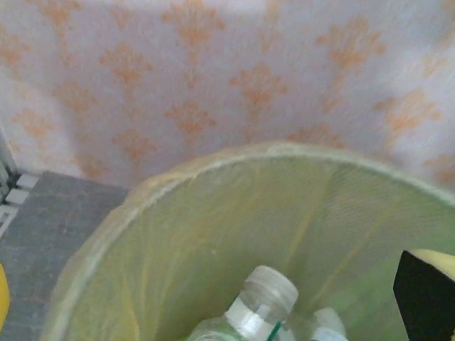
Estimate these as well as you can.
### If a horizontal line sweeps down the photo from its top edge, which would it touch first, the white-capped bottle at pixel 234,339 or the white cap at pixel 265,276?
the white cap

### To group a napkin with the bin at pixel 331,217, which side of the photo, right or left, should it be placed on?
right

